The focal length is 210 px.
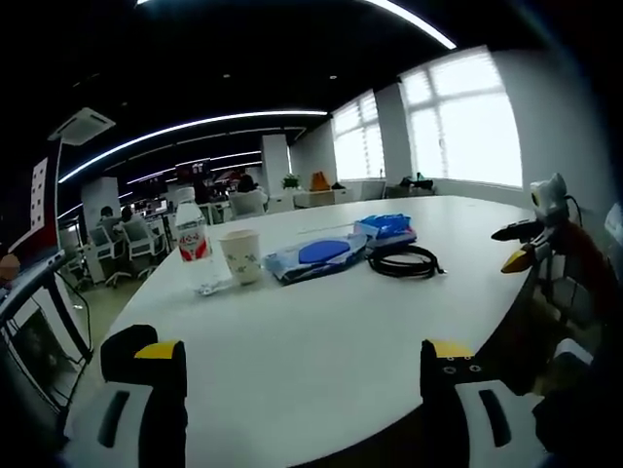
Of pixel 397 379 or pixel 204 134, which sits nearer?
pixel 397 379

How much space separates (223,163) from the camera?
17.429 feet

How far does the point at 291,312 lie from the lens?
25.3 centimetres

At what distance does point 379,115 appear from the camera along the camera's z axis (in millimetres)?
3111

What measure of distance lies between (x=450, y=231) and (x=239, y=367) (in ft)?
2.05

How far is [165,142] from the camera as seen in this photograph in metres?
3.76

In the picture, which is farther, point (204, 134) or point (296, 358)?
point (204, 134)

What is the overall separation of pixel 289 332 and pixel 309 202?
3701 mm

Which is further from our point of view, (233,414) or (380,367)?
(380,367)

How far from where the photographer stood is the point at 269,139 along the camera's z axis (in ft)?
17.51

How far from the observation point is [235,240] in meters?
0.31

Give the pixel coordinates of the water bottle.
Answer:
(193, 247)

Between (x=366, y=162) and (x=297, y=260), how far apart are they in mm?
4059

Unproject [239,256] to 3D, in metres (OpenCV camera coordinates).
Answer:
(-0.112, 0.016, 0.324)

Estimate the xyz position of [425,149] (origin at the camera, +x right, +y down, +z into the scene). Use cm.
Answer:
(177.7, -146.9, 248.9)

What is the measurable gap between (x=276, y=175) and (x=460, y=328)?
5.92 meters

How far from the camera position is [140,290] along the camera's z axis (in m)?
0.34

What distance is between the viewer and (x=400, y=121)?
2680mm

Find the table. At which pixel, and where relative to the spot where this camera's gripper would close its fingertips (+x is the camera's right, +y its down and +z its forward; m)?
(321, 341), offset (0.016, 0.047, 0.071)
